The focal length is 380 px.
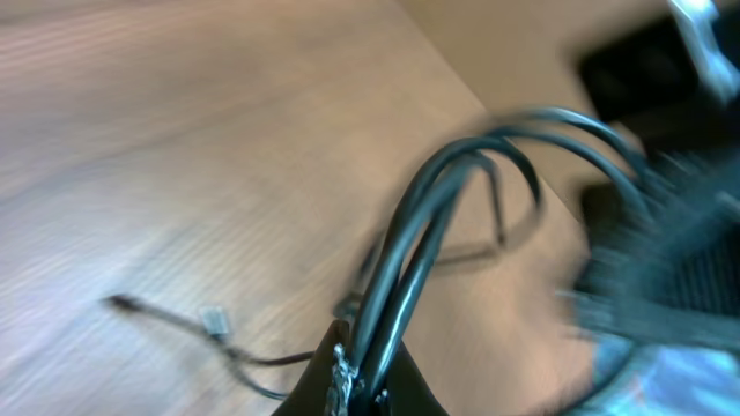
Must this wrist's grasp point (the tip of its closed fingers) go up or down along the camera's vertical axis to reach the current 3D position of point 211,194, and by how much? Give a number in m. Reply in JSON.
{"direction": "up", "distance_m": 0.049}

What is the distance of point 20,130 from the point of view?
0.328 meters

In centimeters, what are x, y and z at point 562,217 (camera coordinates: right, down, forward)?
(38.1, 1.8, 74.5)

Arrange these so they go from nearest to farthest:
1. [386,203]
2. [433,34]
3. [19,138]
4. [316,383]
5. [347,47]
[316,383]
[19,138]
[386,203]
[347,47]
[433,34]

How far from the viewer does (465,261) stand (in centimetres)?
55.1

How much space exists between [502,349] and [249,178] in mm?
405

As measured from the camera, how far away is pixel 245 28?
0.512 m

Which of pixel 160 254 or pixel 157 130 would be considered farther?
pixel 157 130

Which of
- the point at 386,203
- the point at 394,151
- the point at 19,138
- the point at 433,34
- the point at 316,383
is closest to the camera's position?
the point at 316,383

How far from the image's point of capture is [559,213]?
0.743 m

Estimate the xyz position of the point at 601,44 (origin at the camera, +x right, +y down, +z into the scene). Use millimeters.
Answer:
(93, -66, 150)

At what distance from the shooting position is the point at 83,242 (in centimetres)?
31.9

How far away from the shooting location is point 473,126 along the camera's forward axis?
71.0 centimetres

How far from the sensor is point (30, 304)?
0.286m

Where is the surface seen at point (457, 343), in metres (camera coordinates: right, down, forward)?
(0.111, 0.174, 0.483)

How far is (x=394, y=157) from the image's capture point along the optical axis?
22.14 inches

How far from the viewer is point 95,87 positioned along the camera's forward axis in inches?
14.80

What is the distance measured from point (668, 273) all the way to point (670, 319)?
12 mm

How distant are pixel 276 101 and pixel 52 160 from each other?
24.6 centimetres

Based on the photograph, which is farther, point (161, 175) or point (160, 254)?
point (161, 175)

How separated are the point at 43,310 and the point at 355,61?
503 mm

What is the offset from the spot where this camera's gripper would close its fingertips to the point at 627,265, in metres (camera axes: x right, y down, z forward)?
(0.068, -0.019, 0.002)

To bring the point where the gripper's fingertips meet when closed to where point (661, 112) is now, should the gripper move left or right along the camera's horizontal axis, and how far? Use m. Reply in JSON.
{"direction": "right", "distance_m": 0.114}

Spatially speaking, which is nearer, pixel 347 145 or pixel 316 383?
pixel 316 383

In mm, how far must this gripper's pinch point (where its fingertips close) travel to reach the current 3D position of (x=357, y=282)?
353

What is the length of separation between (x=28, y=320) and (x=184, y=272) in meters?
0.112

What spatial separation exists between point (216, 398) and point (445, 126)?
1.739ft
